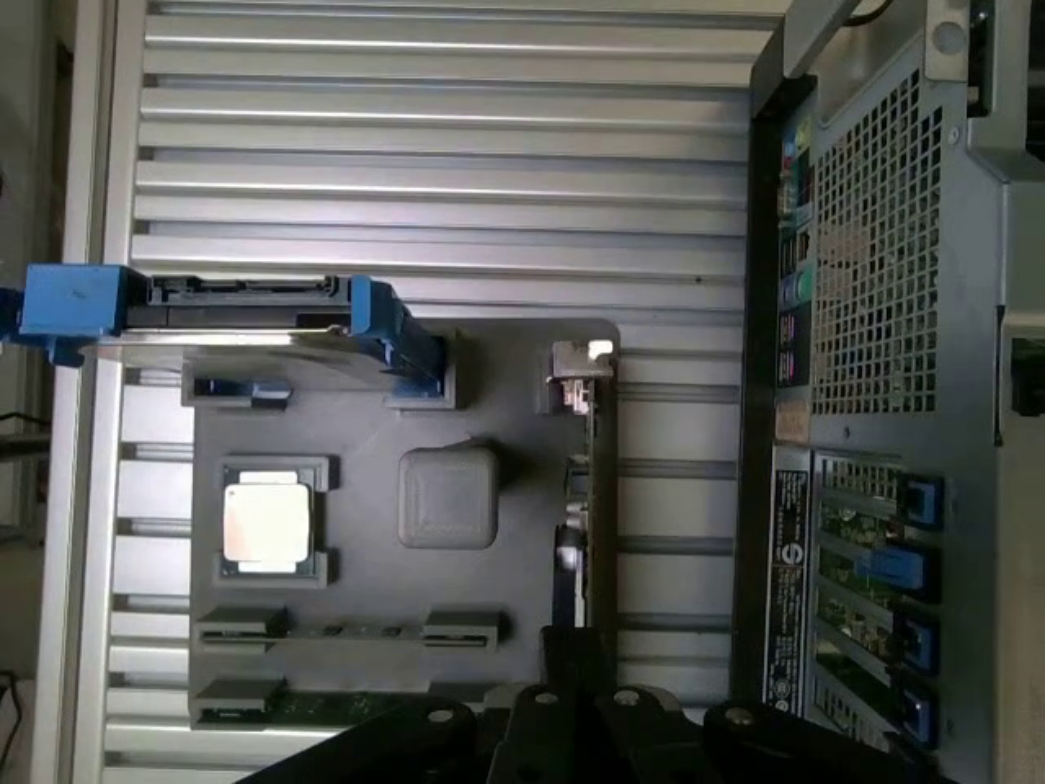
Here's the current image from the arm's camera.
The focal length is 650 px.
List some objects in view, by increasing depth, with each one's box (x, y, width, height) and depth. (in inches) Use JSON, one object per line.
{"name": "metal bracket part", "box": [968, 0, 66, 170], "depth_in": 7.1}
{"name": "metal bracket part", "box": [924, 0, 46, 82], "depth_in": 7.2}
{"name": "gray parts tray", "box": [189, 320, 428, 374], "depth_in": 12.8}

